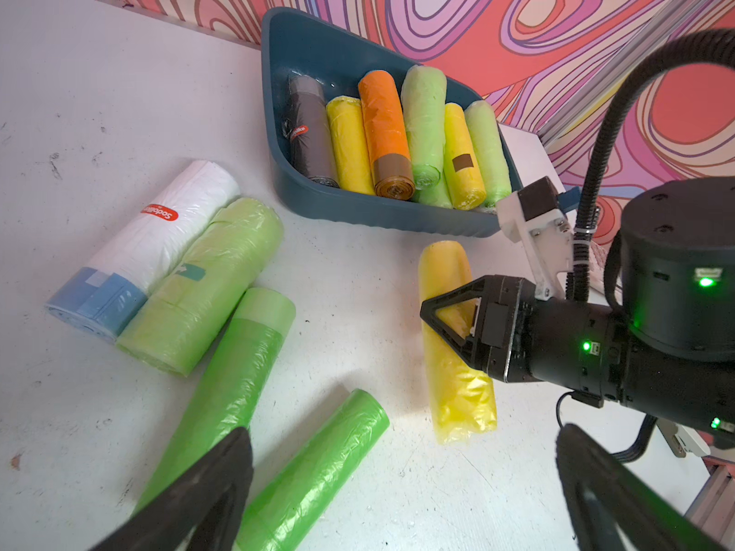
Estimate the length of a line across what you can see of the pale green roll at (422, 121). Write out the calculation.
Physical span: about 15.6 cm
Edge pixels: (421, 189), (424, 66)
Apparent span = sqrt((424 - 421)^2 + (189 - 66)^2) = 123 px
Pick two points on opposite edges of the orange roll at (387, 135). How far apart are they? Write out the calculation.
Physical span: about 4.5 cm
Edge pixels: (366, 139), (405, 132)
Apparent span = sqrt((405 - 366)^2 + (139 - 132)^2) = 40 px
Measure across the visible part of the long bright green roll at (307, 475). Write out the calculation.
Physical span: about 3.9 cm
Edge pixels: (290, 461), (334, 496)
Apparent span = sqrt((334 - 290)^2 + (496 - 461)^2) = 56 px
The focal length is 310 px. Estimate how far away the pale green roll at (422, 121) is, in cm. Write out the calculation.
Distance = focal length * physical span / apparent span = 310 * 15.6 / 123 = 39.3 cm
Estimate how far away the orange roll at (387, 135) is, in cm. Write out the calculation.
Distance = focal length * physical span / apparent span = 310 * 4.5 / 40 = 34.9 cm
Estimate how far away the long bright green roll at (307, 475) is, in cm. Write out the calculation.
Distance = focal length * physical span / apparent span = 310 * 3.9 / 56 = 21.6 cm
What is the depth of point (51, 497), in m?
0.18
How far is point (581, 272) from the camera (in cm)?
22.1
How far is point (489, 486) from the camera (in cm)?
31.5
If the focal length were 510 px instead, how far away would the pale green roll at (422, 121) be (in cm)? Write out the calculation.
Distance = focal length * physical span / apparent span = 510 * 15.6 / 123 = 64.7 cm
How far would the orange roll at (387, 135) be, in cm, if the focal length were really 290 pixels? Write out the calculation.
Distance = focal length * physical span / apparent span = 290 * 4.5 / 40 = 32.6 cm
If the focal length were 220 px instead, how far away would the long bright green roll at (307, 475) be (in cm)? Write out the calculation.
Distance = focal length * physical span / apparent span = 220 * 3.9 / 56 = 15.3 cm
